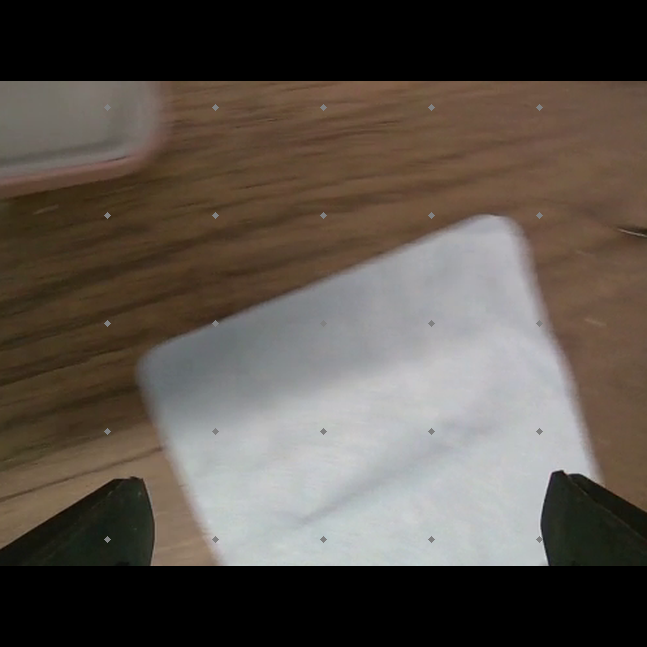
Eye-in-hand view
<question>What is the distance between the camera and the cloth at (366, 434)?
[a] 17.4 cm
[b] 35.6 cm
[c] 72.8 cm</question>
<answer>[a] 17.4 cm</answer>
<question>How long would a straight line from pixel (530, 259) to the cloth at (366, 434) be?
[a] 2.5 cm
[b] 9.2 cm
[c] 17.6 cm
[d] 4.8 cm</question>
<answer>[b] 9.2 cm</answer>
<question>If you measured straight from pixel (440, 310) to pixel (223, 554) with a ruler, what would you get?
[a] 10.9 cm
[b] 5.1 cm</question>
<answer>[a] 10.9 cm</answer>
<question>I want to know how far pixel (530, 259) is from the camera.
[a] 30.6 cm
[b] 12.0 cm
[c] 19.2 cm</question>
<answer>[c] 19.2 cm</answer>
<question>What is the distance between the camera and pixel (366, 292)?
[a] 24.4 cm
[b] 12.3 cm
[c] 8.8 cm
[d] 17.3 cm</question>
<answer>[d] 17.3 cm</answer>
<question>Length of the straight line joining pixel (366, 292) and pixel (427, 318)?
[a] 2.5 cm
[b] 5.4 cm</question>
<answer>[a] 2.5 cm</answer>
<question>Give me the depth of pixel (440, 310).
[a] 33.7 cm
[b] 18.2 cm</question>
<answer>[b] 18.2 cm</answer>
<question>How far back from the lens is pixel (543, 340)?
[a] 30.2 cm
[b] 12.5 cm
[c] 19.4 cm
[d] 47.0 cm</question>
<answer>[c] 19.4 cm</answer>
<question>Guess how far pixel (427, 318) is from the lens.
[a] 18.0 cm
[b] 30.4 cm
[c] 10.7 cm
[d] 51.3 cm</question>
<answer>[a] 18.0 cm</answer>
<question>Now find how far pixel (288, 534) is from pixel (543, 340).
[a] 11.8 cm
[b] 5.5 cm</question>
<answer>[a] 11.8 cm</answer>
